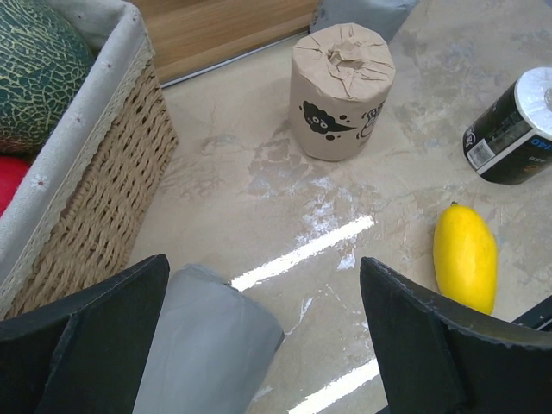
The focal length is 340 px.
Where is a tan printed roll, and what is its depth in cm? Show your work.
Position in the image: (341, 64)
Opposite edges: (336, 160), (346, 24)
Size in pixels = sqrt((346 - 336)^2 + (160 - 24)^2) = 136 px
Real size: about 14.7 cm
Distance = focal length * real size / size in pixels = 340 * 14.7 / 136 = 36.8 cm
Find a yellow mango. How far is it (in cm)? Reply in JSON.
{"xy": [464, 246], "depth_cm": 33.7}
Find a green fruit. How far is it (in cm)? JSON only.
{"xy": [47, 59], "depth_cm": 22.3}
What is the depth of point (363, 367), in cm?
33.7
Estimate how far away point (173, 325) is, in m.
0.248
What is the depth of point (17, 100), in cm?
21.8
